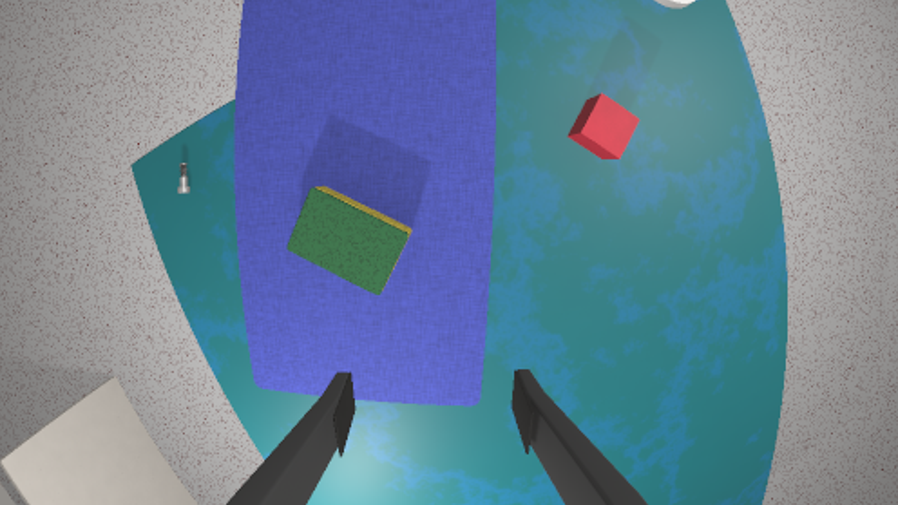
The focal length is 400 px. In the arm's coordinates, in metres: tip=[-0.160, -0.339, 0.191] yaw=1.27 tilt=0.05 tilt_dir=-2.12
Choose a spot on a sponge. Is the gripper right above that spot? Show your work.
Sponge: at (348, 239)
Where the gripper would land: (444, 254)
Error right in the image ≈ -0.090 m
Error up in the image ≈ 0.023 m
Image right, in the arm's axes = (cos(yaw), sin(yaw)) = (cos(1.27), sin(1.27)) = (0.296, 0.955)
Image up, in the arm's axes = (-sin(yaw), cos(yaw)) = (-0.955, 0.296)
Move = error right · image right + error up · image up = -0.090 · (0.296, 0.955) + 0.023 · (-0.955, 0.296) = (-0.049, -0.079) m
New position = tip + move = (-0.160, -0.339) + (-0.049, -0.079) = (-0.209, -0.418) m
Distance to move = √((-0.049)² + (-0.079)²) = 0.093 m
Lined up (within 0.02 m)? 0.093 ≥ 0.02, so no
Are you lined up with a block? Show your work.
Block: at (603, 127)
Where the gripper would land: (444, 254)
Error right in the image ≈ 0.152 m
Error up in the image ≈ 0.130 m
Image right, in the arm's axes = (cos(yaw), sin(yaw)) = (cos(1.27), sin(1.27)) = (0.296, 0.955)
Image up, in the arm's axes = (-sin(yaw), cos(yaw)) = (-0.955, 0.296)
Move = error right · image right + error up · image up = 0.152 · (0.296, 0.955) + 0.130 · (-0.955, 0.296) = (-0.079, 0.184) m
New position = tip + move = (-0.160, -0.339) + (-0.079, 0.184) = (-0.239, -0.155) m
Distance to move = √((-0.079)² + 0.184²) = 0.200 m
Lined up (within 0.02 m)? 0.200 ≥ 0.02, so no
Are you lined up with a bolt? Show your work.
Bolt: at (183, 180)
Where the gripper would land: (444, 254)
Error right in the image ≈ -0.299 m
Error up in the image ≈ 0.095 m
Image right, in the arm's axes = (cos(yaw), sin(yaw)) = (cos(1.27), sin(1.27)) = (0.296, 0.955)
Image up, in the arm's axes = (-sin(yaw), cos(yaw)) = (-0.955, 0.296)
Move = error right · image right + error up · image up = -0.299 · (0.296, 0.955) + 0.095 · (-0.955, 0.296) = (-0.179, -0.257) m
New position = tip + move = (-0.160, -0.339) + (-0.179, -0.257) = (-0.339, -0.596) m
Distance to move = √((-0.179)² + (-0.257)²) = 0.313 m
Lined up (within 0.02 m)? 0.313 ≥ 0.02, so no
